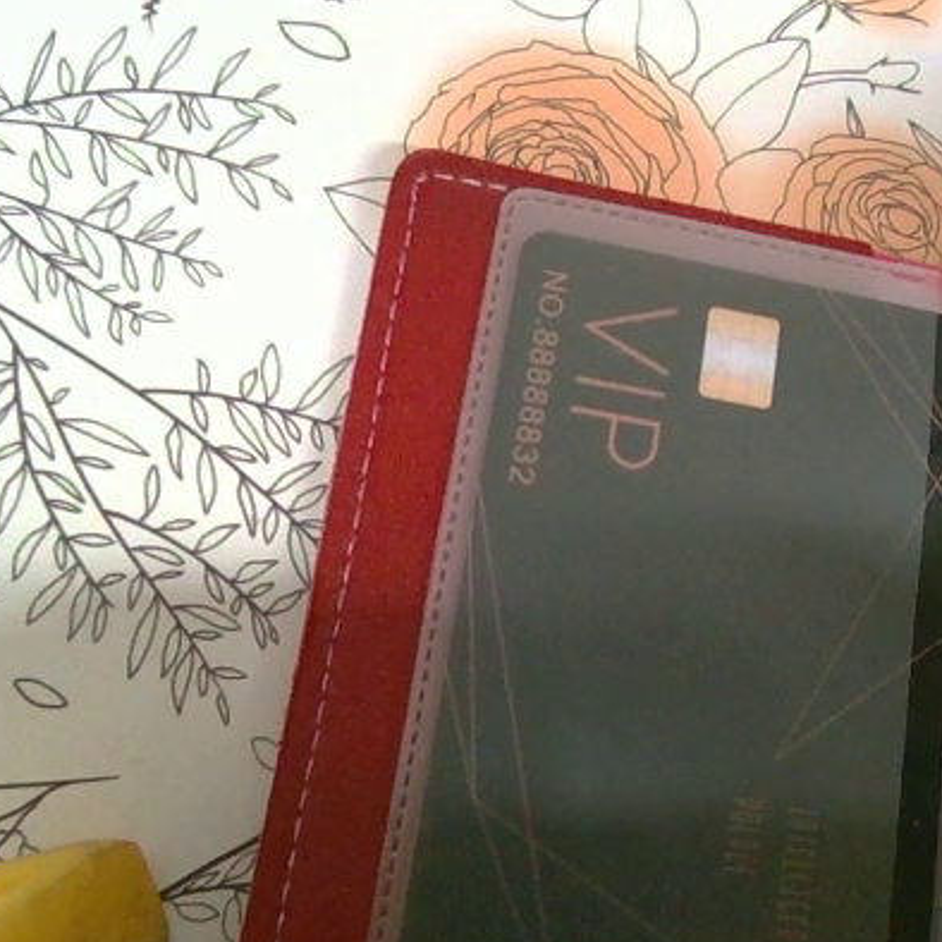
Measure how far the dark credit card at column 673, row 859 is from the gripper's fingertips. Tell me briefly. I estimate 0.7 centimetres.
